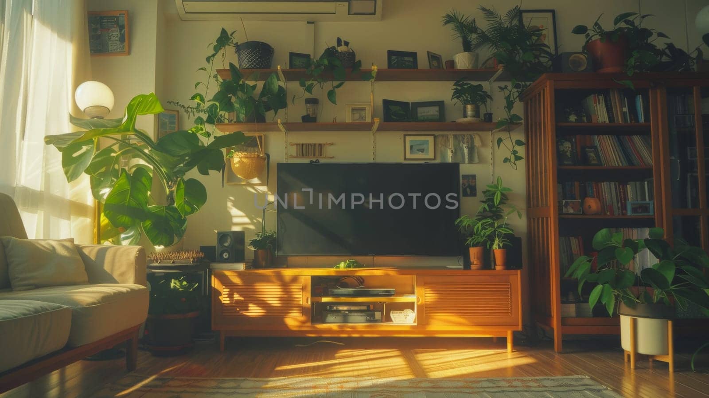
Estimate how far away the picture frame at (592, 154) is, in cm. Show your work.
Endpoints: (582, 155), (599, 155)
True span ≈ 11.9 cm
Apparent span = 599 − 582 = 17 px
Focal length ≈ 490 px
Distance from the camera = focal length × true span ÷ apparent span = 490 × 11.9 ÷ 17 = 343.0 cm
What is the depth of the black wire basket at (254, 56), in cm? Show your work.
Endpoints: (234, 52), (274, 52)
True span ≈ 28.5 cm
Apparent span = 274 − 234 = 40 px
Distance from the camera = focal length × true span ÷ apparent span = 490 × 28.5 ÷ 40 = 349.1 cm
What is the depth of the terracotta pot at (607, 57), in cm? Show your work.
Endpoints: (586, 48), (627, 48)
True span ≈ 27.5 cm
Apparent span = 627 − 586 = 41 px
Distance from the camera = focal length × true span ÷ apparent span = 490 × 27.5 ÷ 41 = 328.7 cm
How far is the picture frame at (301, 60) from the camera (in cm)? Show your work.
Endpoints: (288, 60), (311, 60)
True span ≈ 17.0 cm
Apparent span = 311 − 288 = 23 px
Distance from the camera = focal length × true span ÷ apparent span = 490 × 17.0 ÷ 23 = 362.2 cm
